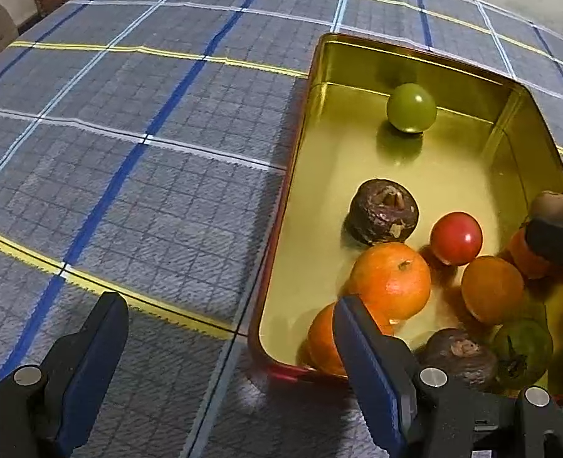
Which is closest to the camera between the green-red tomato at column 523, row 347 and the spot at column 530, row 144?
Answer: the green-red tomato at column 523, row 347
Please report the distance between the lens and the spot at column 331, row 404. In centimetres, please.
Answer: 16.8 cm
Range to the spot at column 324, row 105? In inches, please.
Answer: 11.0 in
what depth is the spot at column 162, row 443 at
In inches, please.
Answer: 5.8 in
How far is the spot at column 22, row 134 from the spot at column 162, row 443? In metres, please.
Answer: 0.247 m
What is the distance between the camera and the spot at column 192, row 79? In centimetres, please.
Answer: 29.1 cm
